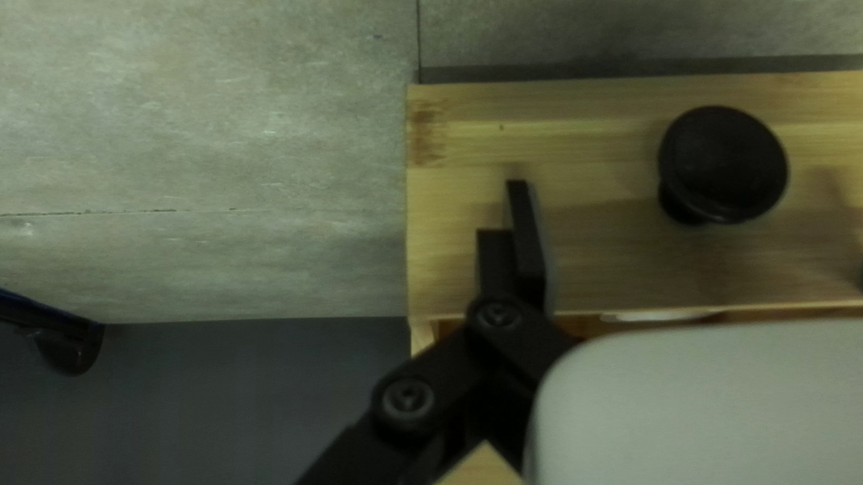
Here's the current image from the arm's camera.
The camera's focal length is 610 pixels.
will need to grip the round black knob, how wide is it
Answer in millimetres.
About 33 millimeters
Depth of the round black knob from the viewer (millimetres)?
About 162 millimeters
